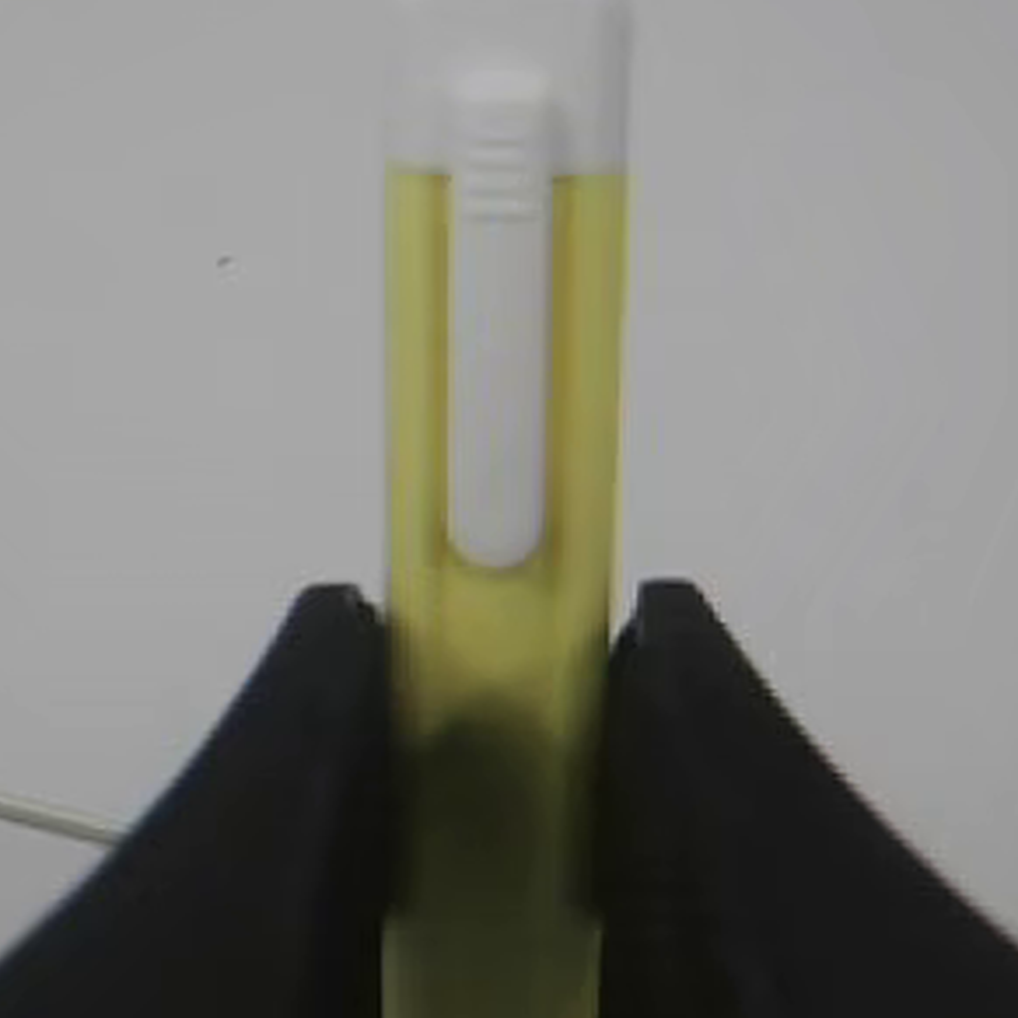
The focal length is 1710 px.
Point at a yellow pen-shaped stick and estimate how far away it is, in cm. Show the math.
Position in the image: (509, 89)
Endpoints: (388, 570), (608, 574)
Apparent size = √((608 - 388)² + (574 - 570)²) = 220 px
True size ≈ 1.4 cm
Depth = focal length × true size / apparent size = 1710 × 1.4 / 220 = 10.9 cm
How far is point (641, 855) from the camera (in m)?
0.099
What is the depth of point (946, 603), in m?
0.332
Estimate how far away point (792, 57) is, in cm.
53.0
